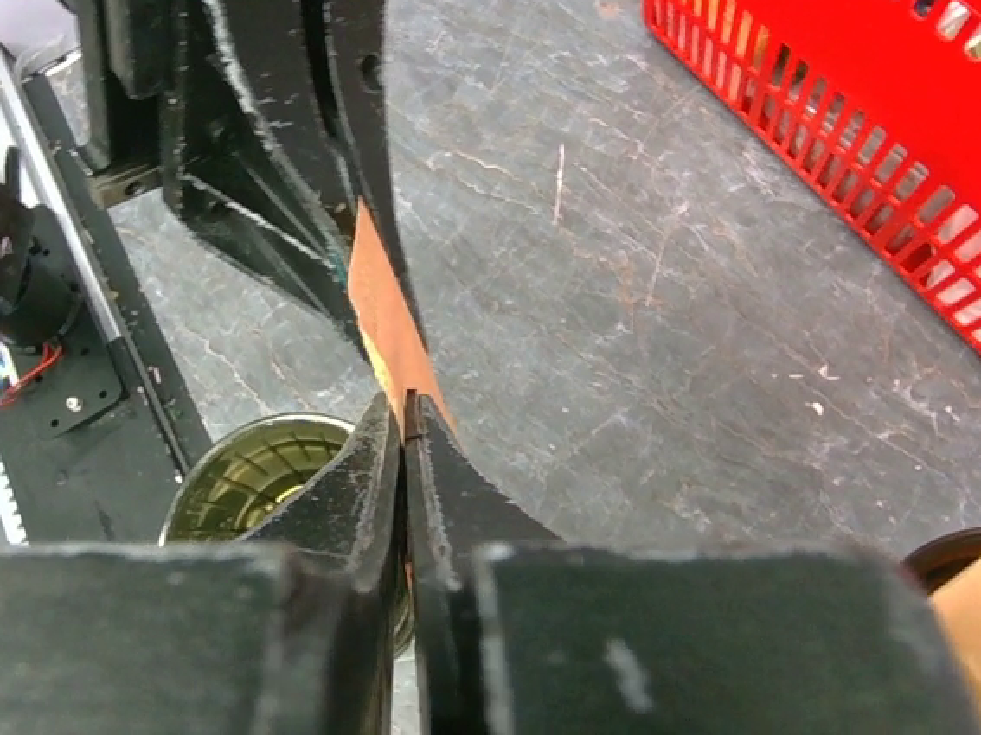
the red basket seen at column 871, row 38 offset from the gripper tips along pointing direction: 26.6 centimetres
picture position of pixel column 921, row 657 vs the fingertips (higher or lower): lower
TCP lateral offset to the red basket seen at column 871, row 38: 23.8 centimetres right
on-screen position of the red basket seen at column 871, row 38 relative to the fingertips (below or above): above
